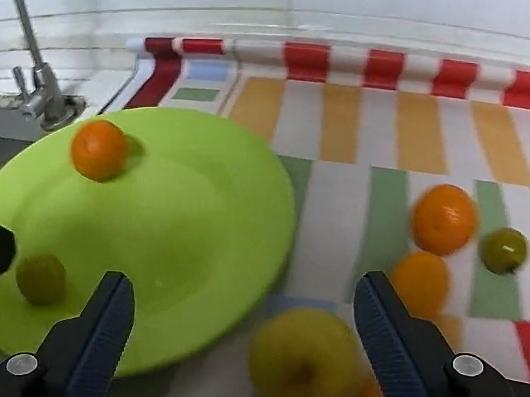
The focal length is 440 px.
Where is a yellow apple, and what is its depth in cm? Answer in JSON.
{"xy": [301, 359], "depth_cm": 15.5}
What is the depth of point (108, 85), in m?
0.426
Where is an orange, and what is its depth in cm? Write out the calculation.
Position in the image: (98, 150)
Edges: (84, 177), (115, 125)
Span in pixels = √((115 − 84)² + (177 − 125)²) = 61 px
True span ≈ 4.3 cm
Distance from the camera = focal length × true span ÷ span in pixels = 440 × 4.3 ÷ 61 = 31.0 cm
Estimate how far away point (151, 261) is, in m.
0.248
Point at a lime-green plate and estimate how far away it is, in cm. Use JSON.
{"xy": [182, 232], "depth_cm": 26.2}
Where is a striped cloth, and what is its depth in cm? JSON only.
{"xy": [379, 127], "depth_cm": 33.7}
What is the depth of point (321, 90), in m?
0.384
